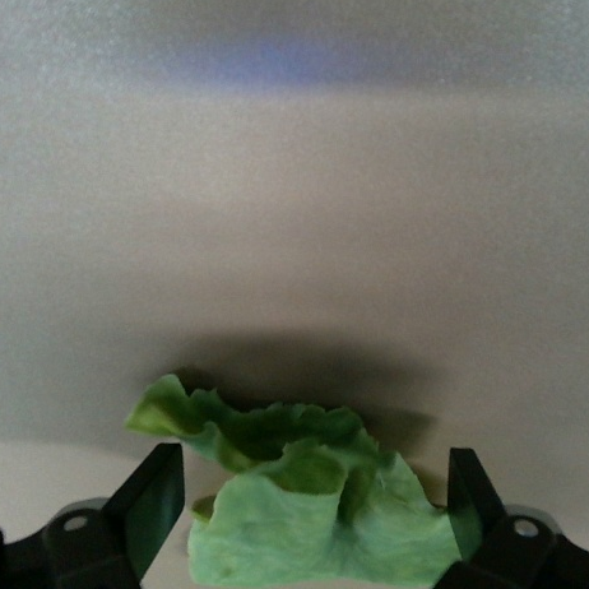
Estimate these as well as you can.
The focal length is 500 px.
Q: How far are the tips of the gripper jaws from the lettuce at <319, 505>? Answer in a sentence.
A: Measured at the fingertips, my distance to the lettuce at <319, 505> is 34 millimeters.
